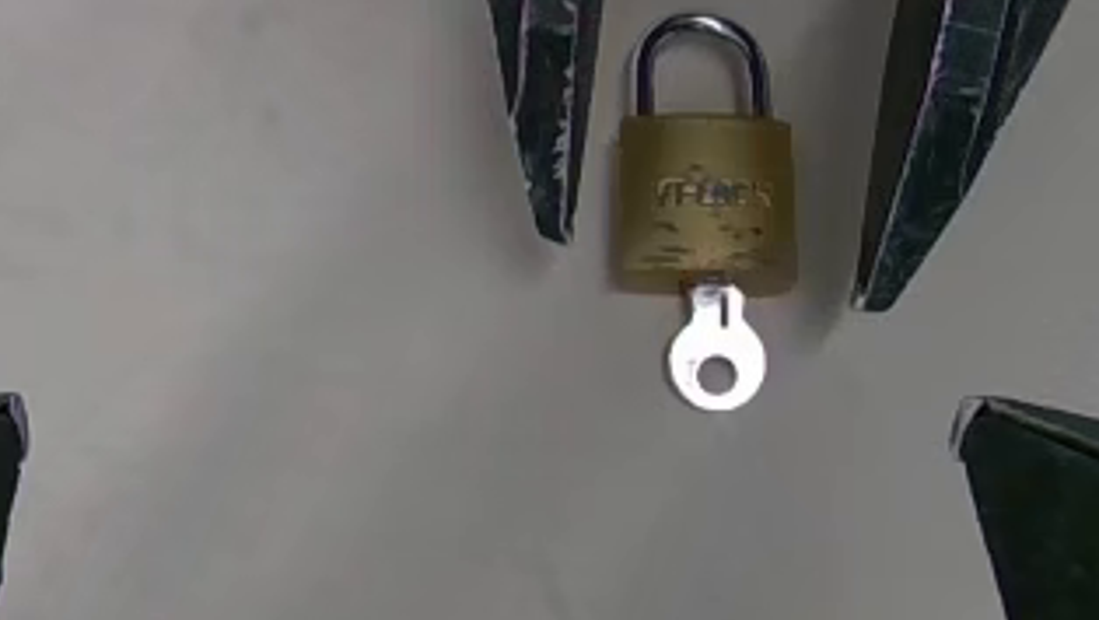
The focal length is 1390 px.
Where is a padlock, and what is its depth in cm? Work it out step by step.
Position in the image: (701, 215)
Edges: (621, 155), (792, 155)
Apparent size = 792 - 621 = 171 px
Actual size ~ 2.2 cm
Distance = focal length * actual size / apparent size = 1390 * 2.2 / 171 = 17.9 cm
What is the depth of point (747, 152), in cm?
17.9
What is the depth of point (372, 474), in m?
0.181
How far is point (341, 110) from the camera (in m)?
0.198
